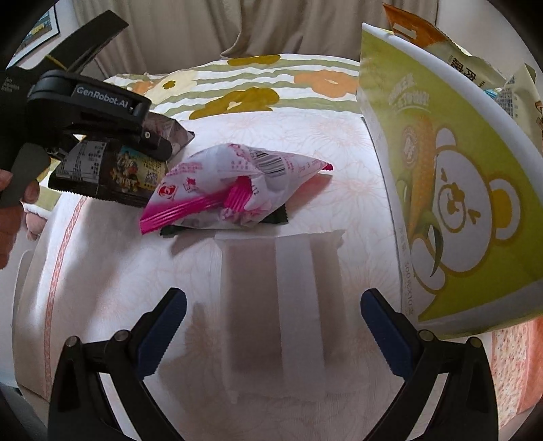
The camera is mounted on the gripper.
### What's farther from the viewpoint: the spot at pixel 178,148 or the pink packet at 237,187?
Looks like the spot at pixel 178,148.

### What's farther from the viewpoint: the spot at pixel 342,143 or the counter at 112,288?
Looks like the spot at pixel 342,143.

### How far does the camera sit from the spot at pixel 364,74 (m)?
Approximately 0.172 m.

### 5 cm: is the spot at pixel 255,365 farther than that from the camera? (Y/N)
Y

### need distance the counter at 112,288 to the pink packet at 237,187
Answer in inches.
Roughly 5.5 in in a straight line.

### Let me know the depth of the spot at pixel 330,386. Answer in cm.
Estimated at 9.8 cm.

